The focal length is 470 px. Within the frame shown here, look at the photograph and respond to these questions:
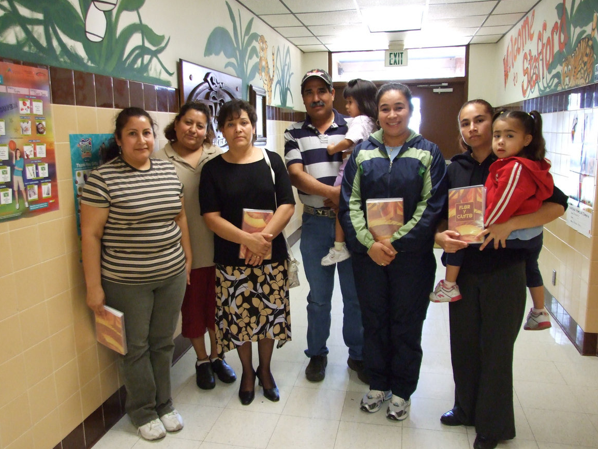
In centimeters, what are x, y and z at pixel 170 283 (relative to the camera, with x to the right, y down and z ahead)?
(-57, 26, 209)

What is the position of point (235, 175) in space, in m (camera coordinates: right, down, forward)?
(-0.29, -0.23, 2.16)

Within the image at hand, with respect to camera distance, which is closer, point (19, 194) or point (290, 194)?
point (19, 194)

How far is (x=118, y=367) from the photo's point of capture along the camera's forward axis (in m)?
2.27

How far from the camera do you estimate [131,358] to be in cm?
203

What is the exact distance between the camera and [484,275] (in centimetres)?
185

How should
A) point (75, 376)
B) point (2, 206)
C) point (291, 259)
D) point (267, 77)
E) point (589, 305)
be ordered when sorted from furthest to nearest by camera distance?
point (267, 77), point (589, 305), point (291, 259), point (75, 376), point (2, 206)

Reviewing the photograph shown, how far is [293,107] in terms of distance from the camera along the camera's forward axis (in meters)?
6.12

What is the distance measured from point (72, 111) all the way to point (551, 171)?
134 inches

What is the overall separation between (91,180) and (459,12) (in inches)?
157

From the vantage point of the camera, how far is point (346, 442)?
2.06 meters

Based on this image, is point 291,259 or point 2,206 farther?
point 291,259

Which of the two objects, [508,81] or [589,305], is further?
[508,81]

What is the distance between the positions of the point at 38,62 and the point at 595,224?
9.62 feet

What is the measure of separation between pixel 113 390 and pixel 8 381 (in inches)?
27.6

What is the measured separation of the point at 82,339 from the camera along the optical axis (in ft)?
6.53

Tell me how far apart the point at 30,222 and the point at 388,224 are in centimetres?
138

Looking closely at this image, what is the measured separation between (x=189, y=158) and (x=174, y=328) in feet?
2.76

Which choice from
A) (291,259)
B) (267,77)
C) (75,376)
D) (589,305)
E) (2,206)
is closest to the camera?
(2,206)

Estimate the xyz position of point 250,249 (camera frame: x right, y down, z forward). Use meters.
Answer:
(-0.22, 0.11, 2.13)

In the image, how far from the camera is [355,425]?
2174 mm

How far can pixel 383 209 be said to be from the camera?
6.56ft

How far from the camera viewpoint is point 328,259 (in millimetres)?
2326
